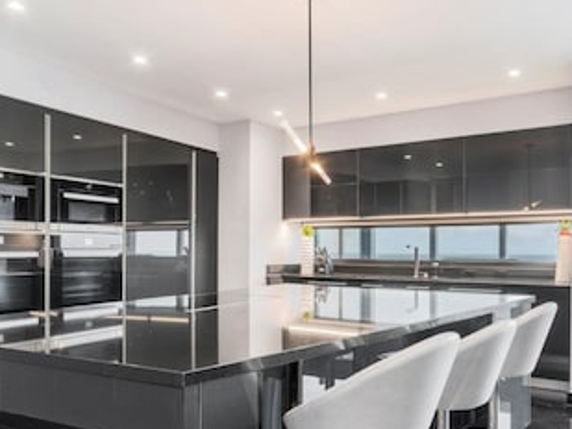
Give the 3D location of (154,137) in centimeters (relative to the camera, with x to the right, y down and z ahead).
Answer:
(-122, -70, 526)

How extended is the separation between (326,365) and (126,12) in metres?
2.55

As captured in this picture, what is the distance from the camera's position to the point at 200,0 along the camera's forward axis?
3.19m

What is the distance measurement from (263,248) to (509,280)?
254 cm

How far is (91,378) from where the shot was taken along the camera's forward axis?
139cm

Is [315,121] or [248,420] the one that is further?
[315,121]

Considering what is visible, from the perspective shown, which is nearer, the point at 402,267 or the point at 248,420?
the point at 248,420

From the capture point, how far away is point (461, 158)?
199 inches

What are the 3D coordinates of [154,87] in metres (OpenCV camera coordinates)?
(-1.12, -1.08, 4.88)

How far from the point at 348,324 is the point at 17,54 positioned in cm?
353

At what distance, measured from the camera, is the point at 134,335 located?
5.30 ft

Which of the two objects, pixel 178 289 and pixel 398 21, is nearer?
pixel 398 21

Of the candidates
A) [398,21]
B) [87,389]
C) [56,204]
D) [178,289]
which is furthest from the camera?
[178,289]

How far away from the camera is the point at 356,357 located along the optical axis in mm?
2004

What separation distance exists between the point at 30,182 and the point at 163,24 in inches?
61.6

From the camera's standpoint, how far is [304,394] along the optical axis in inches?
65.8

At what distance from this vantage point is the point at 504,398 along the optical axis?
263cm

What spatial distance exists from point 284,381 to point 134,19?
8.77 ft

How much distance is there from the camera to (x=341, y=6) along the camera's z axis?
319 cm

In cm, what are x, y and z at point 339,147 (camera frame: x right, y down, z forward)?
(60, -72, 596)

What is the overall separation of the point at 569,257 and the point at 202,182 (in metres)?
3.59

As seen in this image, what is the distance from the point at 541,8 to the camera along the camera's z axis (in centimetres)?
317

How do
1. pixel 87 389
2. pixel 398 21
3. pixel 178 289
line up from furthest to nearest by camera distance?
pixel 178 289 → pixel 398 21 → pixel 87 389
